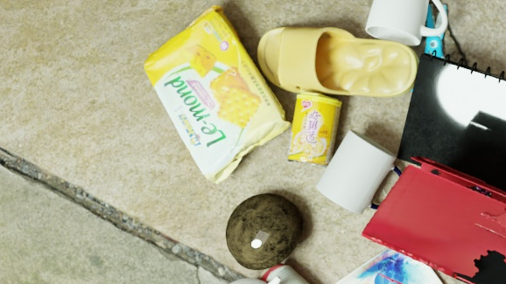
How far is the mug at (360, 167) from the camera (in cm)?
116.2
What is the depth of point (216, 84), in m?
1.205
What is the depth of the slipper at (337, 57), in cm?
117.9
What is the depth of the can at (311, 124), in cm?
118.8
